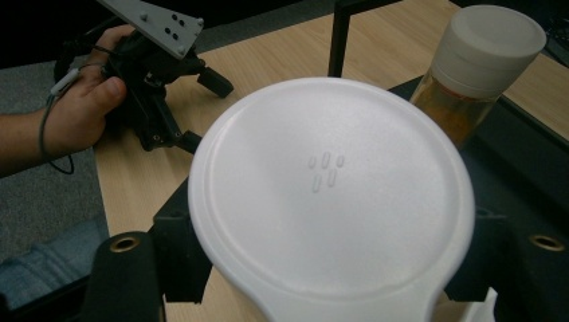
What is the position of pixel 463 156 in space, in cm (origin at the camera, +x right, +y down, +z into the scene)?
(18.4, -0.5, 29.7)

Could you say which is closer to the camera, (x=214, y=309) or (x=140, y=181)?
(x=214, y=309)

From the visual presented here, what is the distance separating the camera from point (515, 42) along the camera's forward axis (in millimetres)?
178

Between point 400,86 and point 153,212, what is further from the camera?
point 400,86

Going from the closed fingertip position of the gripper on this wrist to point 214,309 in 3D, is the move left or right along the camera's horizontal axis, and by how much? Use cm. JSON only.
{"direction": "left", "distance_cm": 6.5}

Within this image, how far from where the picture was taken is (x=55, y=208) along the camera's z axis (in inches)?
37.37

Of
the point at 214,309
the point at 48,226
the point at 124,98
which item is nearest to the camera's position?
the point at 214,309

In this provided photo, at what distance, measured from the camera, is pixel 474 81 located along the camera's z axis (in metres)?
0.19

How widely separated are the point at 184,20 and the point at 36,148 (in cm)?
19.1

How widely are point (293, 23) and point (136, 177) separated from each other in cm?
137.8

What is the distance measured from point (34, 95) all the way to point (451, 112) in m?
1.57

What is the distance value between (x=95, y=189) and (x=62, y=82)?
0.87m

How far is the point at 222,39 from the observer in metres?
1.39

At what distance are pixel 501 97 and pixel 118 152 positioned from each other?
445 mm

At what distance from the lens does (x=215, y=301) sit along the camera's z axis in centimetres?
23.5

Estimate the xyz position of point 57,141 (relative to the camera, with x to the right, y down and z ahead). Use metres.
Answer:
(-0.221, -0.019, 0.281)

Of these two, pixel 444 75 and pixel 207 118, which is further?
pixel 207 118

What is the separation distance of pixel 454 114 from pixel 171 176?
266mm

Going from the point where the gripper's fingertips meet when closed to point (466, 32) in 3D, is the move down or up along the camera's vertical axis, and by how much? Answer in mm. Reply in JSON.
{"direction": "up", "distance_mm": 88}

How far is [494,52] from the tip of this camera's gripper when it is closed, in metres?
0.15

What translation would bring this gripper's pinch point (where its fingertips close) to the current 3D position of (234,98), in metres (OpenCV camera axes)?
(-0.072, -0.086, 0.259)

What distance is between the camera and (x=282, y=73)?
1.307 feet

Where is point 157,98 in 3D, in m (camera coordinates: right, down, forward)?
(-0.120, -0.059, 0.276)

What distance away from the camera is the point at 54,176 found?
1.02 metres

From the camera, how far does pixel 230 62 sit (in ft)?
1.36

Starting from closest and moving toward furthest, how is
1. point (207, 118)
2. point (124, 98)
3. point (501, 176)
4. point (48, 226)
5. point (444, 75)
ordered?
point (444, 75) → point (124, 98) → point (501, 176) → point (207, 118) → point (48, 226)

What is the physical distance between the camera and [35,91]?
4.067ft
